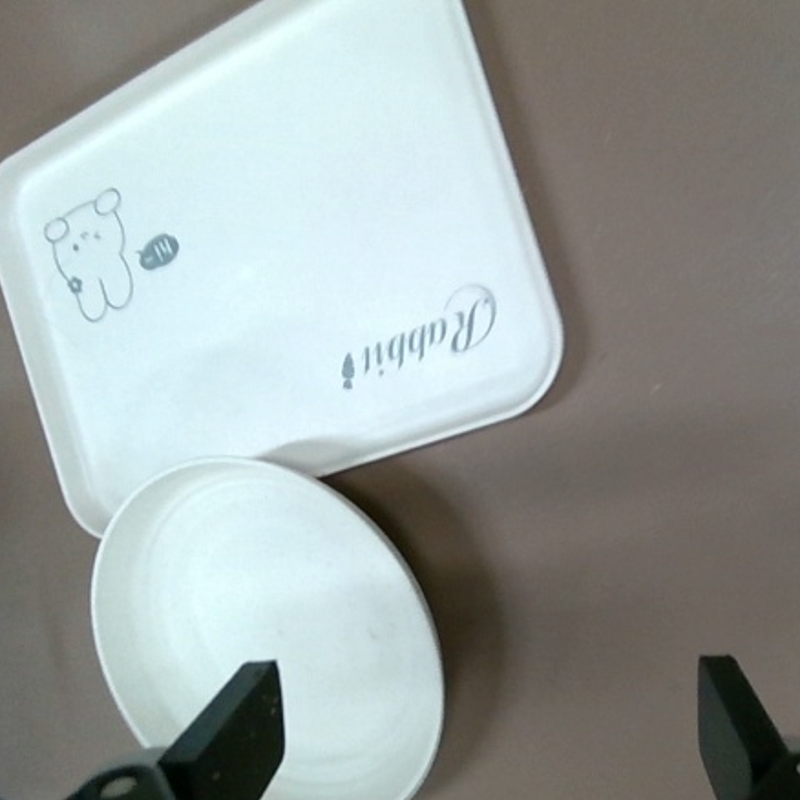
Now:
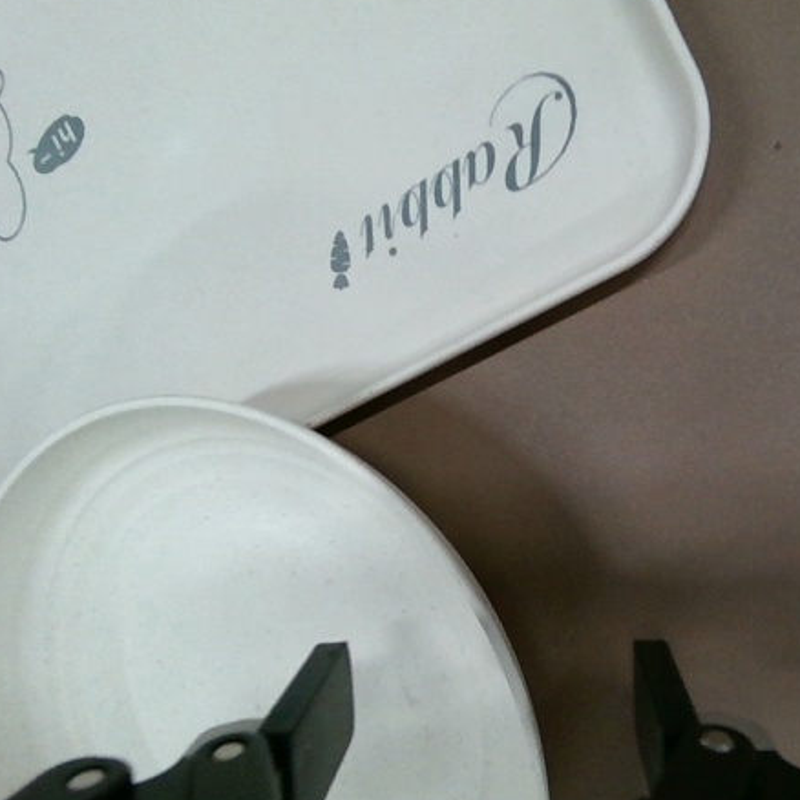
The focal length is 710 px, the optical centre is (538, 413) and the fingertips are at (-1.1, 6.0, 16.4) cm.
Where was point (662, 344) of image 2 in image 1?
[534, 457]
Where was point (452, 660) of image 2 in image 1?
[400, 615]
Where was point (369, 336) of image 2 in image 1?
[363, 422]
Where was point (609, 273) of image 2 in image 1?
[506, 416]
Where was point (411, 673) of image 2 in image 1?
[375, 620]
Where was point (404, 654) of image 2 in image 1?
[373, 609]
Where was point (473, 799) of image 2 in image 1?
[404, 692]
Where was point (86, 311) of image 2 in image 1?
[174, 368]
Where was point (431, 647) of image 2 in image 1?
[389, 607]
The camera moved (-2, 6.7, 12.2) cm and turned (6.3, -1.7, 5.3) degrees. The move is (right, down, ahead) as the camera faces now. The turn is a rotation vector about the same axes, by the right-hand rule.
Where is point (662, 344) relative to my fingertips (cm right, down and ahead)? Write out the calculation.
In image 1: (534, 457)
Lens distortion: small
Without the rotation = (534, 457) rotated by (-6.3, 1.7, -5.3) degrees = (563, 535)
Shift in y = 535 - 344 = 191 px
Pixels from centre = 535 - 413 = 122 px
Depth = (focal length · move down - pixels from centre · move ahead) / shift = (710 · 6.7 - 122 · 12.2) / 191 = (4757 - 1488.4) / 191 = 3268.6 / 191 = 17.1 cm
Right of the camera = (x - centre x) · depth / focal length = (662 - 538) · 17.1 / 710 = 3.0 cm
Down from the camera = (y - centre y) · depth / focal length = (344 - 413) · 17.1 / 710 = -1.7 cm
Offset = (right, down, depth) - fingertips = (3.0, -1.7, 17.1) - (-1.1, 6.0, 16.4) = (4.1, -7.7, 0.7) cm
Would the fingertips close on that exact spot? no
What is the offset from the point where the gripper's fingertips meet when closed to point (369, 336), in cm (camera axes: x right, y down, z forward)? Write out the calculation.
In image 1: (363, 422)
Lens distortion: small
Without the rotation = (363, 422) rotated by (-6.3, 1.7, -5.3) degrees = (389, 515)
Shift in y = 515 - 336 = 179 px
Pixels from centre = 515 - 413 = 102 px
Depth = (focal length · move down - pixels from centre · move ahead) / shift = (710 · 6.7 - 102 · 12.2) / 179 = (4757 - 1244.4) / 179 = 3512.6 / 179 = 19.6 cm
Right of the camera = (x - centre x) · depth / focal length = (369 - 538) · 19.6 / 710 = -4.7 cm
Down from the camera = (y - centre y) · depth / focal length = (336 - 413) · 19.6 / 710 = -2.1 cm
Offset = (right, down, depth) - fingertips = (-4.7, -2.1, 19.6) - (-1.1, 6.0, 16.4) = (-3.6, -8.1, 3.2) cm
Would the fingertips close on that exact spot? no
